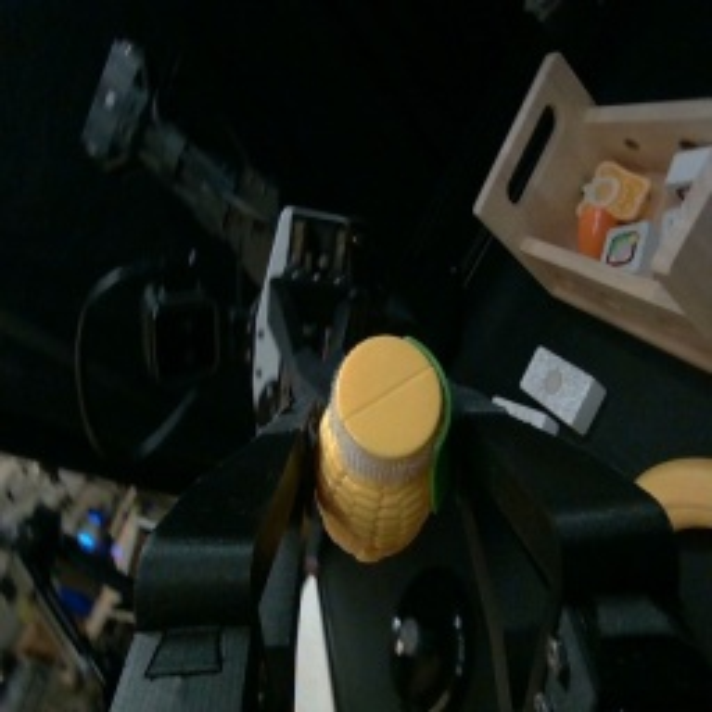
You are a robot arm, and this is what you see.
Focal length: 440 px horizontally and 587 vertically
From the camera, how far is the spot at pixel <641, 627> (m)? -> 0.068 metres.
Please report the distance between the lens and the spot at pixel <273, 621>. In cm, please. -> 10.3 centimetres.
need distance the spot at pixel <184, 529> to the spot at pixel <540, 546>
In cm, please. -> 6.3 centimetres.
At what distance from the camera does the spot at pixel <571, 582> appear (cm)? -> 7.0 centimetres.
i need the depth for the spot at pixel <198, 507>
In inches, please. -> 3.2 inches.
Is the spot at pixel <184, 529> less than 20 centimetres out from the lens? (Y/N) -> Y.
